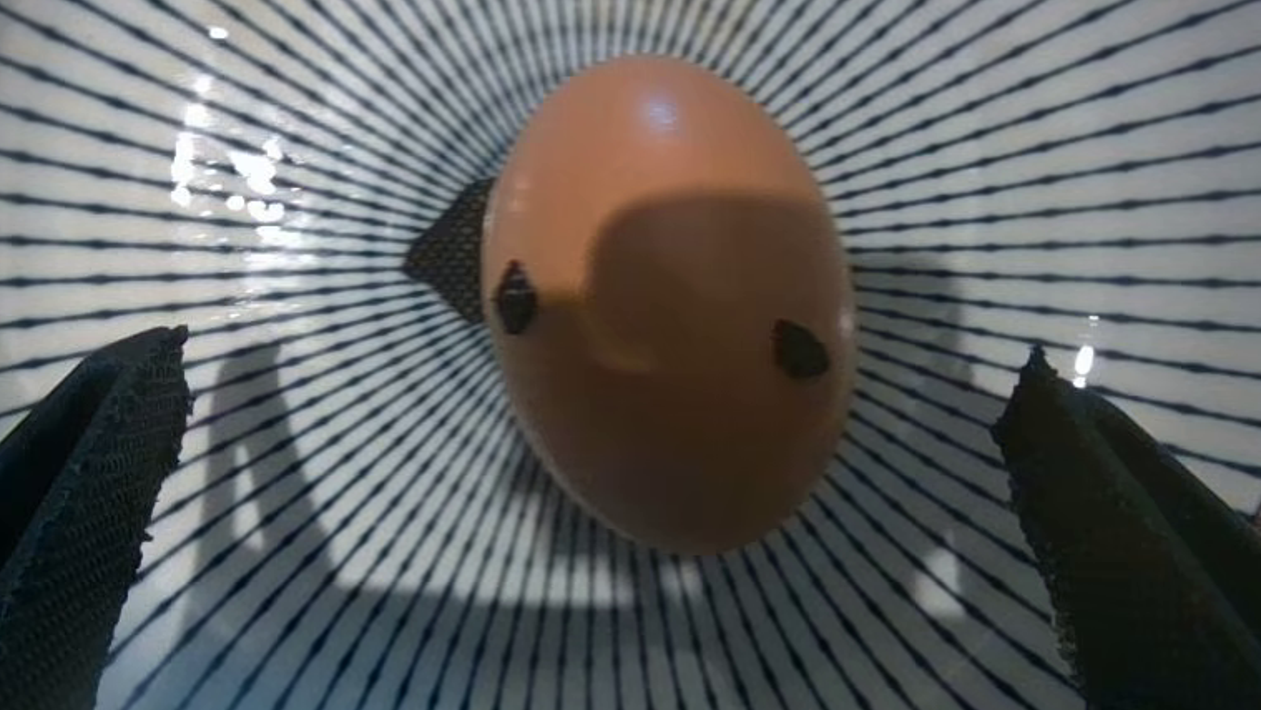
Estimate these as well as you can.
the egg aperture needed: 1.6 inches
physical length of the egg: 2.3 inches
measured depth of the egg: 4.4 inches
